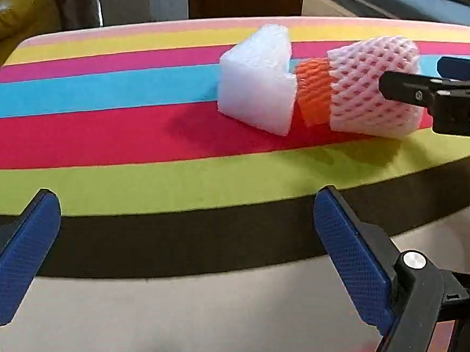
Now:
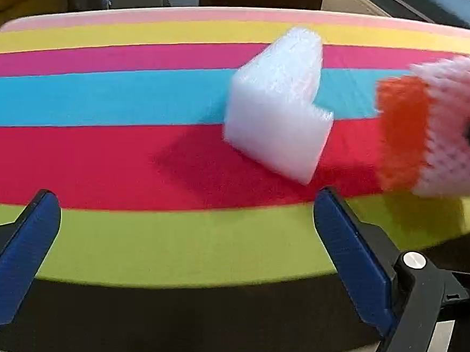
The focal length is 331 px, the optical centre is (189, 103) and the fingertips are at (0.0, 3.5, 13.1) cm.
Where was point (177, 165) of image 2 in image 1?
[179, 131]
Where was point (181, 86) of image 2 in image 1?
[181, 77]
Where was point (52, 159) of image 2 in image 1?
[77, 135]
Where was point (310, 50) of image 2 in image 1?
[281, 36]
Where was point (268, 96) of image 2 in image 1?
[250, 69]
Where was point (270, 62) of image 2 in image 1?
[251, 44]
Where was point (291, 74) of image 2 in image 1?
[267, 51]
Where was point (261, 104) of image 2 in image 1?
[245, 75]
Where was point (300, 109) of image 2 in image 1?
[276, 77]
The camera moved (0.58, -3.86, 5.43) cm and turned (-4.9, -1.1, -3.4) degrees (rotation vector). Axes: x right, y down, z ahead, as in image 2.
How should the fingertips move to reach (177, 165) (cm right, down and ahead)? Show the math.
Same point in image 1: (179, 131)
Lens distortion: small
Without the rotation = (179, 131) rotated by (4.9, 1.1, 3.4) degrees = (185, 102)
Shift in y = 102 - 165 = -63 px
Pixels from centre = 102 - 103 = -1 px
Depth = (focal length × move down - pixels from centre × move ahead) / shift = (331 × (-3.86) - (-1) × 5.43) / (-63) = (-1277.66 - (-5.43)) / (-63) = -1272.23 / (-63) = 20.2 cm
Right of the camera = (x - centre x) × depth / focal length = (177 - 189) × 20.2 / 331 = -0.7 cm
Down from the camera = (y - centre y) × depth / focal length = (165 - 103) × 20.2 / 331 = 3.8 cm
Offset = (right, down, depth) - fingertips = (-0.7, 3.8, 20.2) - (0.0, 3.5, 13.1) = (-0.7, 0.3, 7.1) cm
Between the fingers? no
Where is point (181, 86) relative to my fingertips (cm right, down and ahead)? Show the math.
Same point in image 1: (181, 77)
Lens distortion: small
Without the rotation = (181, 77) rotated by (4.9, 1.1, 3.4) degrees = (190, 48)
Shift in y = 48 - 86 = -38 px
Pixels from centre = 48 - 103 = -55 px
Depth = (focal length × move down - pixels from centre × move ahead) / shift = (331 × (-3.86) - (-55) × 5.43) / (-38) = (-1277.66 - (-298.65)) / (-38) = -979.01 / (-38) = 25.8 cm
Right of the camera = (x - centre x) × depth / focal length = (181 - 189) × 25.8 / 331 = -0.6 cm
Down from the camera = (y - centre y) × depth / focal length = (86 - 103) × 25.8 / 331 = -1.3 cm
Offset = (right, down, depth) - fingertips = (-0.6, -1.3, 25.8) - (0.0, 3.5, 13.1) = (-0.6, -4.8, 12.7) cm
Between the fingers? no
